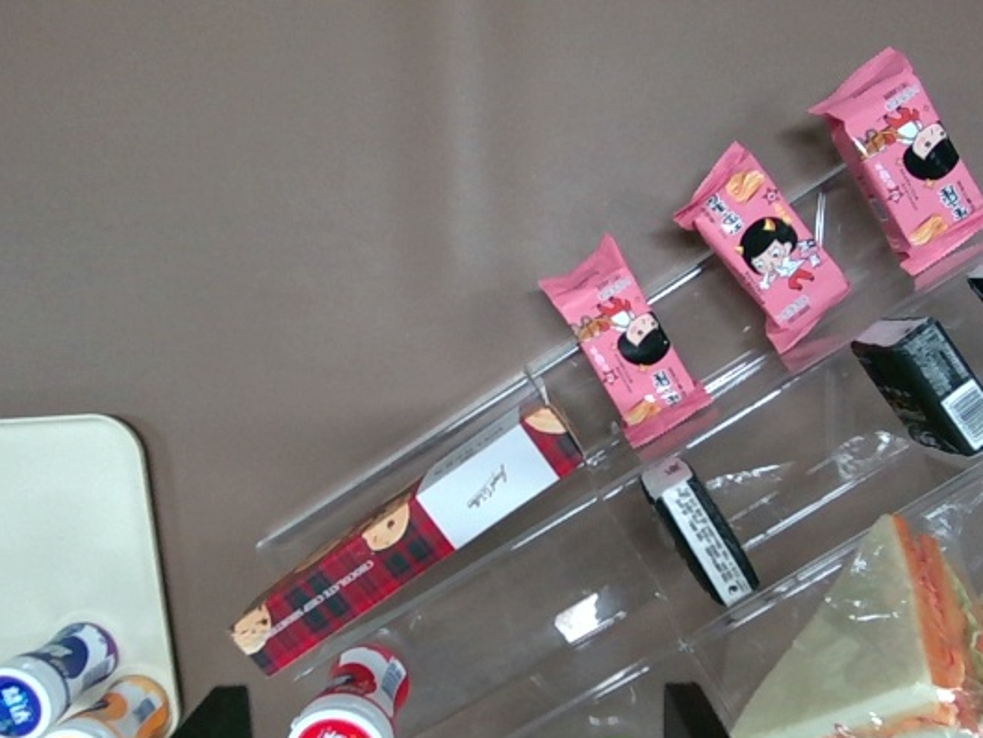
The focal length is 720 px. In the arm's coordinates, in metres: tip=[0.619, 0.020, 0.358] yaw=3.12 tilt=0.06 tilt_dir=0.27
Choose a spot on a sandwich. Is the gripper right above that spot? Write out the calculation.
Sandwich: at (891, 687)
Going straight down, the gripper lands at: (520, 473)
Error right in the picture ≈ 0.152 m
Error up in the picture ≈ -0.064 m
Picture right, in the arm's axes = (cos(yaw), sin(yaw)) = (cos(3.12), sin(3.12)) = (-1.000, 0.022)
Picture up, in the arm's axes = (-sin(yaw), cos(yaw)) = (-0.022, -1.000)
Move = error right · picture right + error up · picture up = 0.152 · (-1.000, 0.022) + (-0.064) · (-0.022, -1.000) = (-0.151, 0.067) m
Target = tip + move = (0.619, 0.020) + (-0.151, 0.067) = (0.468, 0.087) m
Distance to move = √((-0.151)² + 0.067²) = 0.165 m
Lined up (within 0.02 m)? 0.165 ≥ 0.02, so no
